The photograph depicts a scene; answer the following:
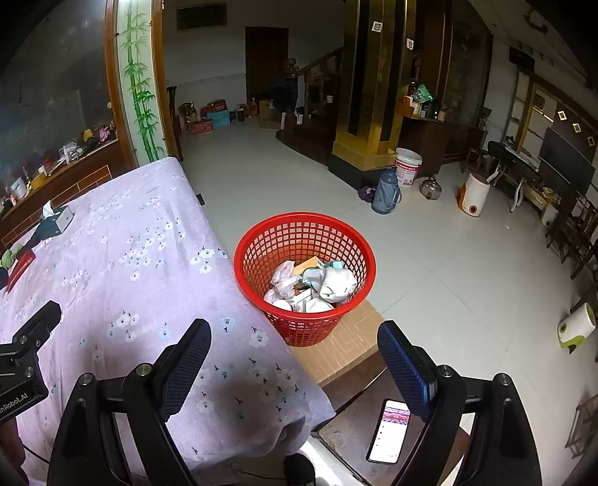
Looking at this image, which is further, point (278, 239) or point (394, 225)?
point (394, 225)

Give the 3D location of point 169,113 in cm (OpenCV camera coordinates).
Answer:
(-67.1, -69.3, 93.5)

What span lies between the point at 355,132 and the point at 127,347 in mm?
2070

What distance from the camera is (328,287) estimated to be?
326 millimetres

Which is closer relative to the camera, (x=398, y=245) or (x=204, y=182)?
(x=398, y=245)

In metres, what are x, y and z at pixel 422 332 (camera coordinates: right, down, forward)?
(0.673, 0.473, 1.057)

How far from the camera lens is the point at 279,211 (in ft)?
5.819

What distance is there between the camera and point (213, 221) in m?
1.668

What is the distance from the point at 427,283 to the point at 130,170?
1.888m

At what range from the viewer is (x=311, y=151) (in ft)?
8.496

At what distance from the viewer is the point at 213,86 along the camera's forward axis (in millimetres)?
3568

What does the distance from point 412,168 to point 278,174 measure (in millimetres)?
1346

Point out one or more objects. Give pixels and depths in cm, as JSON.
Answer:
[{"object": "red basket", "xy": [304, 277], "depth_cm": 40.0}, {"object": "low wooden stool", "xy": [344, 345], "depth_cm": 41.3}]

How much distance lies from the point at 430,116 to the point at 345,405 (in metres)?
2.519

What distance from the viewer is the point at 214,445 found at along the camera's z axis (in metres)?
0.160

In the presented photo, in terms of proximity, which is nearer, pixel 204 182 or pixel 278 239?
pixel 278 239

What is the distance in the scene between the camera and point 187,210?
1.506ft

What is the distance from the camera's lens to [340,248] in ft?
1.340
